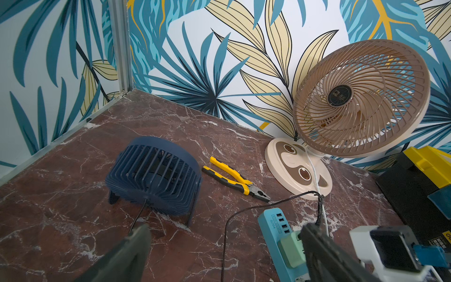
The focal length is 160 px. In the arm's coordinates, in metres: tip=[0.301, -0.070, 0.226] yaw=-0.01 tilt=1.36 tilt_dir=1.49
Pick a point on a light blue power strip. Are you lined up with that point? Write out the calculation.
Light blue power strip: at (274, 226)
Spot straight below the gripper: below the picture
Offset right in the picture ≈ 0.171 m
Offset up in the picture ≈ 0.100 m
Picture right, in the arm's axes = (cos(yaw), sin(yaw)) = (cos(-0.01), sin(-0.01)) = (1.000, -0.010)
Picture up, in the arm's axes = (-sin(yaw), cos(yaw)) = (0.010, 1.000)
Move = offset right × picture right + offset up × picture up = 0.171 × (1.000, -0.010) + 0.100 × (0.010, 1.000) = (0.172, 0.098) m
New position = tip + move = (0.301, -0.070) + (0.172, 0.098) = (0.473, 0.028) m
Distance to move = √(0.172² + 0.098²) = 0.198 m
Lined up (within 0.02 m)? 0.198 ≥ 0.02, so no
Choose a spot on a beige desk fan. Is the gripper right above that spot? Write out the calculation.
Beige desk fan: at (360, 103)
Spot straight below the gripper: below the picture
Offset right in the picture ≈ 0.279 m
Offset up in the picture ≈ 0.254 m
Picture right, in the arm's axes = (cos(yaw), sin(yaw)) = (cos(-0.01), sin(-0.01)) = (1.000, -0.010)
Picture up, in the arm's axes = (-sin(yaw), cos(yaw)) = (0.010, 1.000)
Move = offset right × picture right + offset up × picture up = 0.279 × (1.000, -0.010) + 0.254 × (0.010, 1.000) = (0.282, 0.251) m
New position = tip + move = (0.301, -0.070) + (0.282, 0.251) = (0.583, 0.181) m
Distance to move = √(0.282² + 0.251²) = 0.378 m
Lined up (within 0.02 m)? 0.378 ≥ 0.02, so no
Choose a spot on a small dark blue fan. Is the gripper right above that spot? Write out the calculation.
Small dark blue fan: at (154, 173)
Spot straight below the gripper: below the picture
Offset right in the picture ≈ -0.065 m
Offset up in the picture ≈ 0.089 m
Picture right, in the arm's axes = (cos(yaw), sin(yaw)) = (cos(-0.01), sin(-0.01)) = (1.000, -0.010)
Picture up, in the arm's axes = (-sin(yaw), cos(yaw)) = (0.010, 1.000)
Move = offset right × picture right + offset up × picture up = -0.065 × (1.000, -0.010) + 0.089 × (0.010, 1.000) = (-0.064, 0.090) m
New position = tip + move = (0.301, -0.070) + (-0.064, 0.090) = (0.237, 0.020) m
Distance to move = √((-0.064)² + 0.090²) = 0.110 m
Lined up (within 0.02 m)? 0.110 ≥ 0.02, so no
